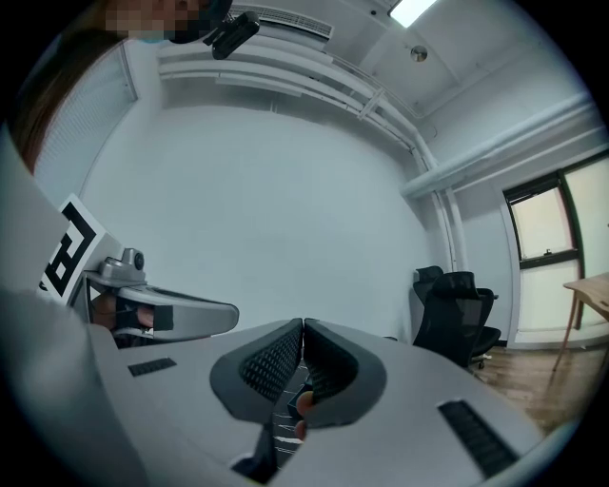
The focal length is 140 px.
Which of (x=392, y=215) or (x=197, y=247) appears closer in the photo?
(x=197, y=247)

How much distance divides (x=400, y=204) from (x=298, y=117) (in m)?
1.49

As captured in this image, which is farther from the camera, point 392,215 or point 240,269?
point 392,215

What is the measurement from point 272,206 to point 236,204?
225 mm

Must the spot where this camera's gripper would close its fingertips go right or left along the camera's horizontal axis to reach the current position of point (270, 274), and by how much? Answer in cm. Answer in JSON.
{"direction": "left", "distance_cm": 19.2}

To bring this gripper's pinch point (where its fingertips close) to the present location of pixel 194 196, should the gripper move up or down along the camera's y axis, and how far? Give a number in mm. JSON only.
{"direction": "up", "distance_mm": 342}

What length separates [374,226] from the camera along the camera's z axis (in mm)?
1238

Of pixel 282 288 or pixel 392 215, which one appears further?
pixel 392 215

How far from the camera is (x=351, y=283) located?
1.03 m

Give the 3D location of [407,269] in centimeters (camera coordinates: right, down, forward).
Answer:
(113.7, 27.4, 137.2)

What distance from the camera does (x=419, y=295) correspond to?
1166 millimetres

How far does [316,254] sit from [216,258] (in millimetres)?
612

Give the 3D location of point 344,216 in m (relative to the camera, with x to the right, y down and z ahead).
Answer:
(0.321, -0.229, 1.112)

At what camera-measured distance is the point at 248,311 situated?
0.72 metres

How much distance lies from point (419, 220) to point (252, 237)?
2107 millimetres

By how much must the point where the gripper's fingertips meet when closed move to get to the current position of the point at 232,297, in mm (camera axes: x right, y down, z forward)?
(-386, 232, 599)

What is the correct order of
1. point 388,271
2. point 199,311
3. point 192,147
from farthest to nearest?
1. point 388,271
2. point 192,147
3. point 199,311

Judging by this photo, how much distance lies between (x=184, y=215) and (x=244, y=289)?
54.9 cm

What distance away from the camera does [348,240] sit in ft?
3.56

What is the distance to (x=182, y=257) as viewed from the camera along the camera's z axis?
0.63 metres

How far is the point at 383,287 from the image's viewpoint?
1.17m

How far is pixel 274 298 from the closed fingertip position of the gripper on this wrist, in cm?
75.5

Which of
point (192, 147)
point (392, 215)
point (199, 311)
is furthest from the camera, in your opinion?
point (392, 215)

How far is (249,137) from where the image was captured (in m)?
0.91

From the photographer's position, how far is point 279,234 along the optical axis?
34.45 inches

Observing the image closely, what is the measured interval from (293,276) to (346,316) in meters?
0.51

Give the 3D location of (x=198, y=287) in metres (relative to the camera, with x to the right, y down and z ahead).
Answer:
(-0.565, 0.227, 0.640)
